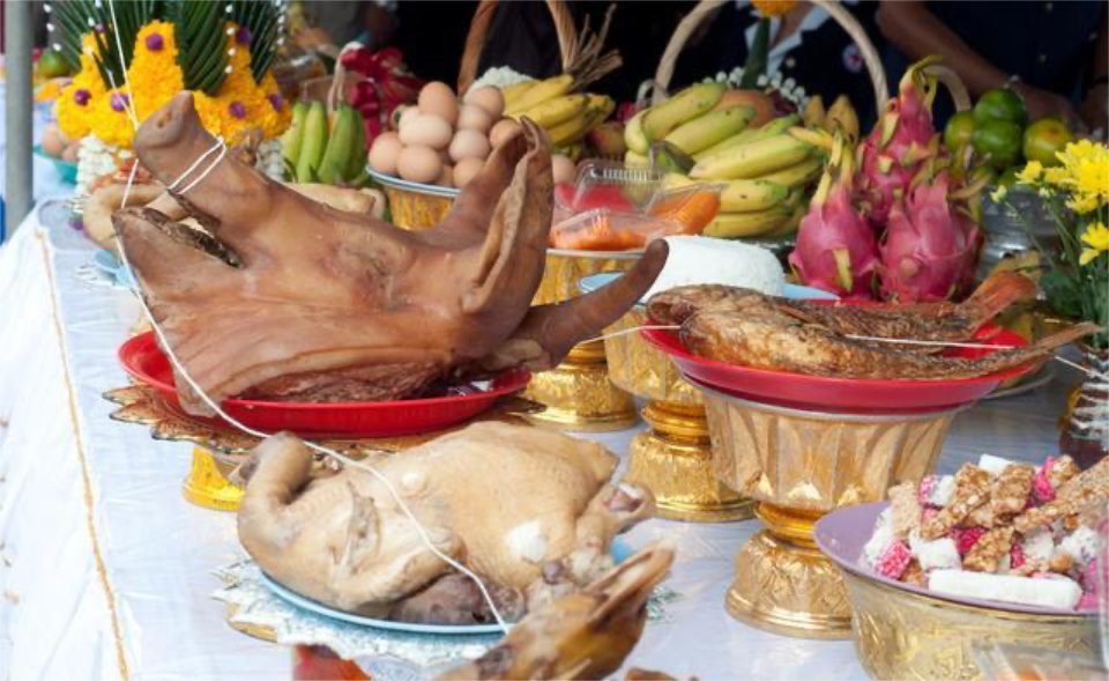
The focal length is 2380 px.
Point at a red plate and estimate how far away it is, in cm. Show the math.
Location: (324, 415)
Endpoints: (126, 370), (521, 387)
Size in the image = √((521 − 126)² + (387 − 370)²) = 395 px
Physical size ≈ 27.6 cm
Distance from the camera = focal length × physical size ÷ size in the image = 2380 × 27.6 ÷ 395 = 166.3 cm
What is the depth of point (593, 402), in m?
2.11
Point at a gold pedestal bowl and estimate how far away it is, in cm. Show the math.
Location: (936, 617)
Endpoints: (818, 541), (1088, 659)
Size in the image = √((1088 − 818)² + (659 − 541)²) = 295 px
Physical size ≈ 18.1 cm
Distance from the camera = focal length × physical size ÷ size in the image = 2380 × 18.1 ÷ 295 = 146.0 cm
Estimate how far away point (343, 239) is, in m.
1.69
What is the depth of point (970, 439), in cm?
209.0
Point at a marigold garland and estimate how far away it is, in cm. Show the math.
Location: (164, 86)
Endpoints: (62, 93), (280, 90)
Size in the image = √((280 − 62)² + (93 − 90)²) = 218 px
Physical size ≈ 25.2 cm
Distance from the camera = focal length × physical size ÷ size in the image = 2380 × 25.2 ÷ 218 = 275.1 cm
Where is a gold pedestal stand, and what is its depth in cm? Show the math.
Location: (239, 446)
Endpoints: (114, 419), (537, 408)
Size in the image = √((537 − 114)² + (419 − 408)²) = 423 px
Physical size ≈ 29.8 cm
Distance from the camera = focal length × physical size ÷ size in the image = 2380 × 29.8 ÷ 423 = 167.7 cm
